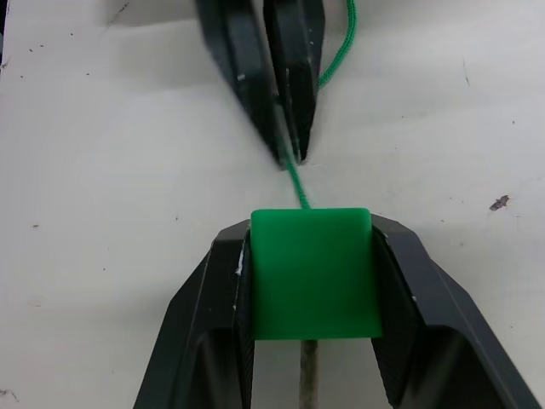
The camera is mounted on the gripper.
The camera is separated from the lime-green block by 75 mm.
The lime-green block is approximately 28 mm in width.
